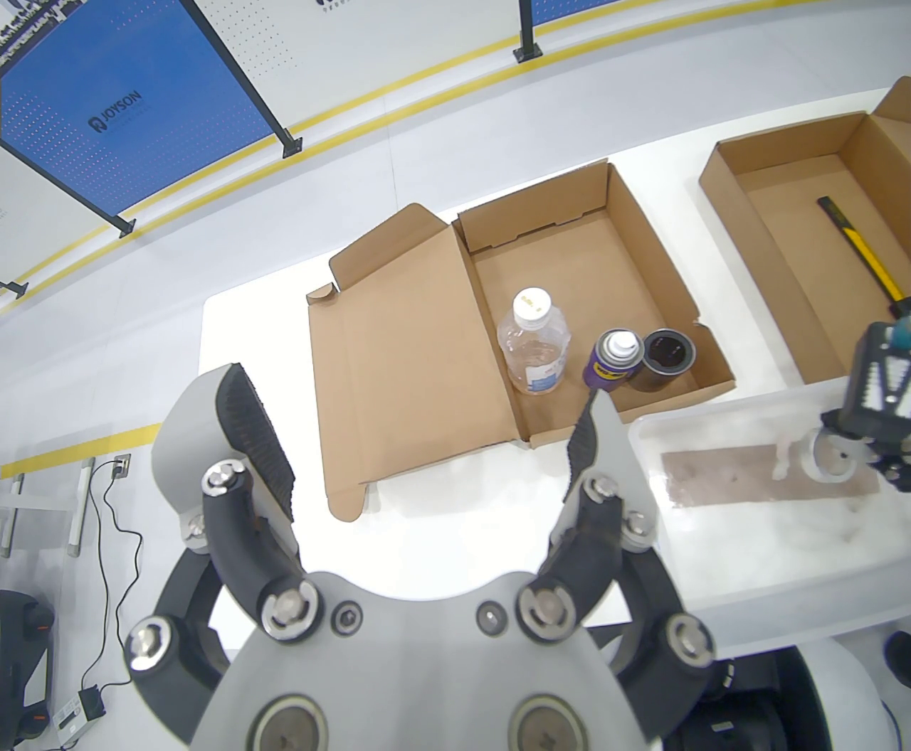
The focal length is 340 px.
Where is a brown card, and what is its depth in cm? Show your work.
Location: (719, 473)
Edges: (768, 444), (772, 502)
Size in pixels = √((772 - 768)² + (502 - 444)²) = 58 px
Real size ≈ 6.0 cm
Depth = focal length × real size / size in pixels = 340 × 6.0 / 58 = 35.2 cm
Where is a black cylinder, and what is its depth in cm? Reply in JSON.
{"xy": [669, 359], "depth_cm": 34.8}
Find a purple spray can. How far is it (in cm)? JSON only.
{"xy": [611, 359], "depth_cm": 32.6}
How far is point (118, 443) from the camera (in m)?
1.69
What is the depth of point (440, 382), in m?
0.42
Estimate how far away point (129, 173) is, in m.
2.08
